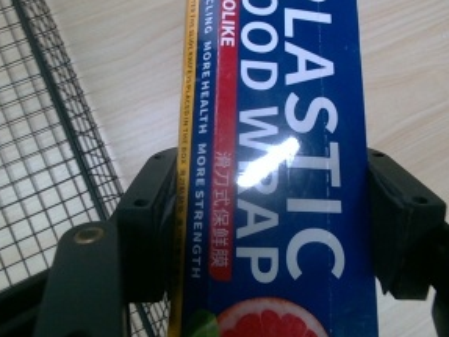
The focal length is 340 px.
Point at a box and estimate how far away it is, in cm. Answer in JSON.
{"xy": [276, 276], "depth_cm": 7.8}
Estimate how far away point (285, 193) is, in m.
0.08
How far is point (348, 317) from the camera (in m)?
0.08
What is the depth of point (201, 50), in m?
0.09
